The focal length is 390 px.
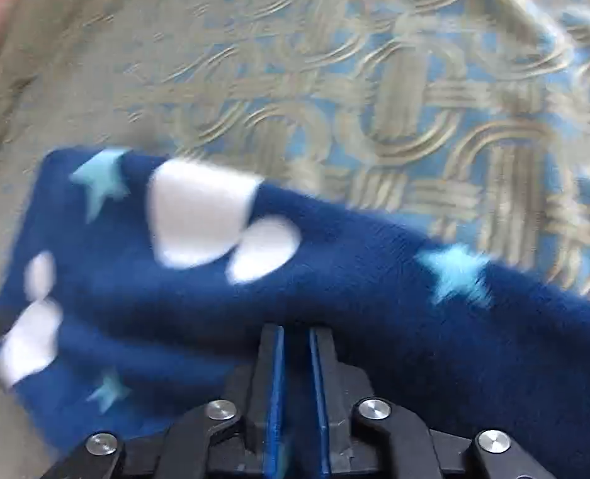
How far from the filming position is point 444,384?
104 millimetres

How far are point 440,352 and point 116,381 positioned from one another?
135 mm

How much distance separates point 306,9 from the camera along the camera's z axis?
22.9cm

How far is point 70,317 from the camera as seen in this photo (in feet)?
0.579

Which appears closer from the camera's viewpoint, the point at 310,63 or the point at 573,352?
the point at 573,352

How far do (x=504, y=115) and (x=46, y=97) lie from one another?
469 millimetres

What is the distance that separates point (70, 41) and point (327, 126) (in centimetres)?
43.4

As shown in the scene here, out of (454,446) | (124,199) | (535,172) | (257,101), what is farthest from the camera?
(257,101)

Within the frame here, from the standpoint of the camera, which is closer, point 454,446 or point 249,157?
point 454,446

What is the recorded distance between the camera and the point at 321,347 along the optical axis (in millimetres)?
105

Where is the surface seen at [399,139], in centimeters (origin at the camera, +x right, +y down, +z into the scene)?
(4.8, -4.6, 17.1)

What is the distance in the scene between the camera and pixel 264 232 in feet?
0.464

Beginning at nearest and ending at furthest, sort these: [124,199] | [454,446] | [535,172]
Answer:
[454,446]
[535,172]
[124,199]

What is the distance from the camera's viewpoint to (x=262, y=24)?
0.243m

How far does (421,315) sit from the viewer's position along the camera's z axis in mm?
107

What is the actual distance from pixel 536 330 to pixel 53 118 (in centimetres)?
45.4

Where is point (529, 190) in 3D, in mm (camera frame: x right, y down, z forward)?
(95, -20, 137)

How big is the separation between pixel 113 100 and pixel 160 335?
0.251 metres

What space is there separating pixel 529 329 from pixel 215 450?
0.296ft

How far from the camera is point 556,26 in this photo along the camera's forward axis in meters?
0.145

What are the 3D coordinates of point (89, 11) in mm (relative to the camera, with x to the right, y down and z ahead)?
(-287, -316, 420)

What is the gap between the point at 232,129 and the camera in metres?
0.223
